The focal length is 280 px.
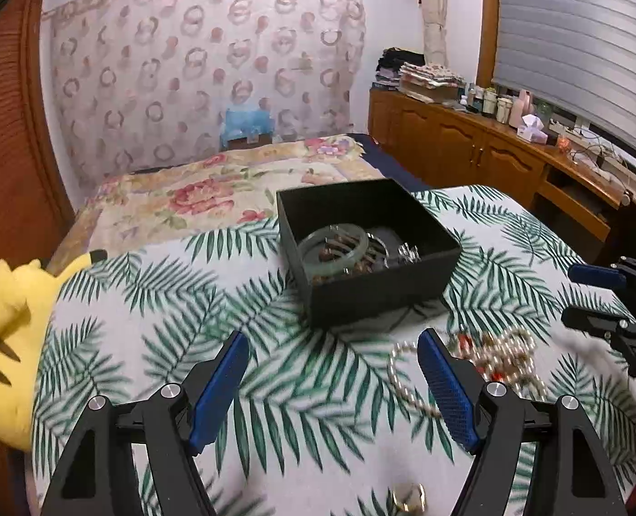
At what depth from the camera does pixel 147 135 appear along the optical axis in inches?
61.14

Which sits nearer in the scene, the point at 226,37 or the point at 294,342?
the point at 294,342

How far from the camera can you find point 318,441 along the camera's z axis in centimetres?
15.0

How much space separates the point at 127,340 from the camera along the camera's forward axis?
19.9 centimetres

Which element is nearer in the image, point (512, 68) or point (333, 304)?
point (333, 304)

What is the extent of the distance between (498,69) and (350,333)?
2022 mm

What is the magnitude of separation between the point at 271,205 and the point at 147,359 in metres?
0.770

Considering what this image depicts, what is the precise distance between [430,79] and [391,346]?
171.3 centimetres

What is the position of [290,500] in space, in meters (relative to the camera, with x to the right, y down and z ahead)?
(-0.019, 0.144, 0.119)

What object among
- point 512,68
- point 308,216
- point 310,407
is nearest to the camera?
point 310,407

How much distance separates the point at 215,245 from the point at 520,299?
1.094ft

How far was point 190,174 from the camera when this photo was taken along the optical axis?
3.741ft

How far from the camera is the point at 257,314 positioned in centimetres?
22.7

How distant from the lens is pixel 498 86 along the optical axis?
1.323 meters

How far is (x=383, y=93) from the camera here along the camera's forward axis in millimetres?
1807

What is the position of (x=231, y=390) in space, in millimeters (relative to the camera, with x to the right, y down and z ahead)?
(-34, 50, 95)

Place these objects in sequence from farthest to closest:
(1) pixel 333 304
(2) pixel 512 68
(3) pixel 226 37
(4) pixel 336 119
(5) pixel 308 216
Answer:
(4) pixel 336 119 > (3) pixel 226 37 > (2) pixel 512 68 > (5) pixel 308 216 > (1) pixel 333 304

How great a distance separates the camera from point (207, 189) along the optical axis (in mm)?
1027

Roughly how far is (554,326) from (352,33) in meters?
2.204

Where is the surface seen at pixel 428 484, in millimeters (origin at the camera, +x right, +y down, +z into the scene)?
(67, 141, 121)

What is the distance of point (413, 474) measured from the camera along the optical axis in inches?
5.03

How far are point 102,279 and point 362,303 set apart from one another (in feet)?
0.943
